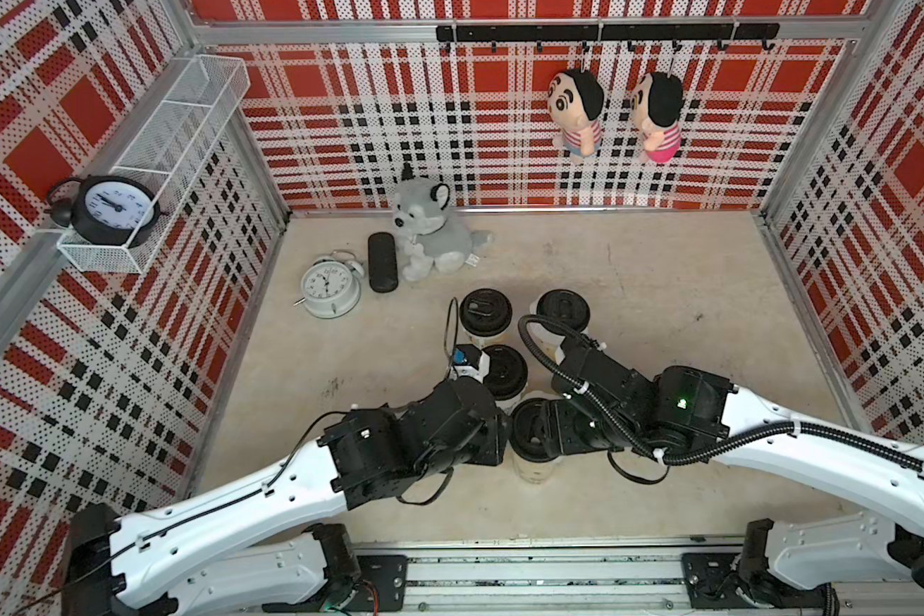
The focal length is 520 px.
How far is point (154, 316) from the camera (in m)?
0.833
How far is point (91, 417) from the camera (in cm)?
70.4
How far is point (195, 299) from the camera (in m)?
0.949
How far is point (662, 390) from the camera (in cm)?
51.5
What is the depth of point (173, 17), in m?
0.871
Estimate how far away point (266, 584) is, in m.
0.563
